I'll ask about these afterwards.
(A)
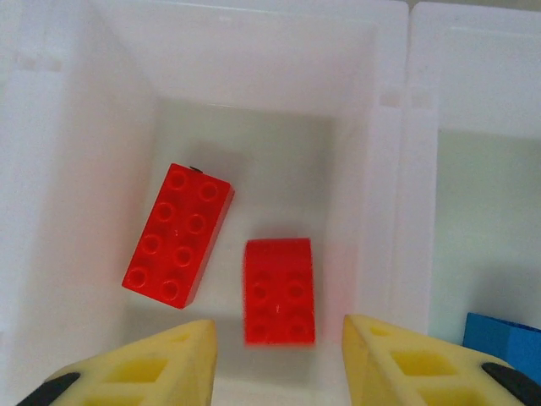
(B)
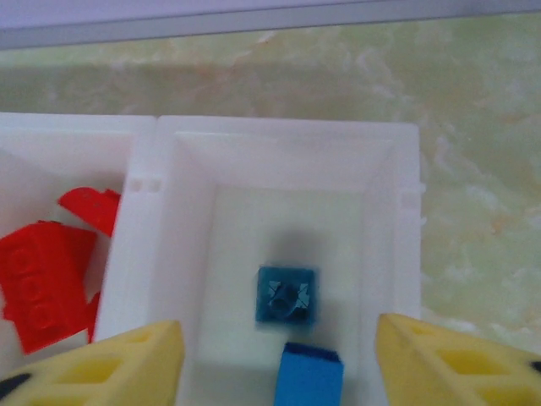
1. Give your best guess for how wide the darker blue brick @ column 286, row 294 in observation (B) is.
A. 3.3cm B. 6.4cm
A
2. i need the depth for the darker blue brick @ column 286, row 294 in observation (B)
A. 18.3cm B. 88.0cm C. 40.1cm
A
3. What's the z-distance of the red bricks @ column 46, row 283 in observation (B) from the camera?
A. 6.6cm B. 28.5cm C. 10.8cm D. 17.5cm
D
